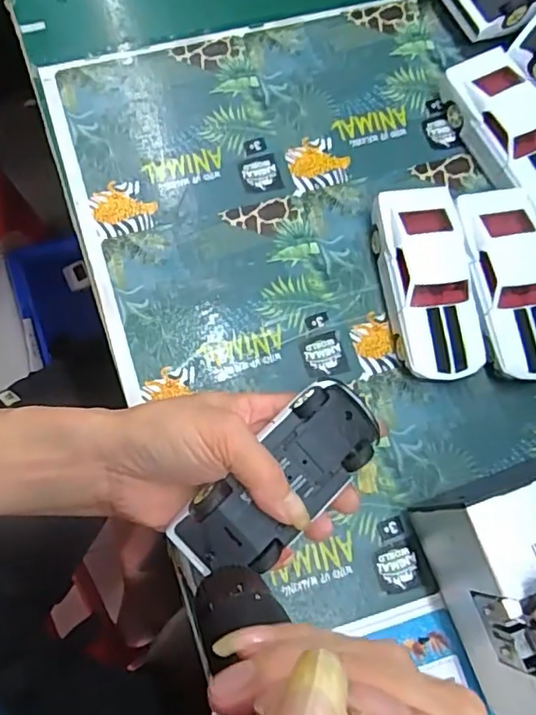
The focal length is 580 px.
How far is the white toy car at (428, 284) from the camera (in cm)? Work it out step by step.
Endpoints: (406, 189), (450, 382)
Physical size: about 13.0 cm
Size in the image = sqrt((450 - 406)^2 + (382 - 189)^2) = 198 px
Depth = focal length * physical size / size in the image = 580 * 13.0 / 198 = 38.1 cm
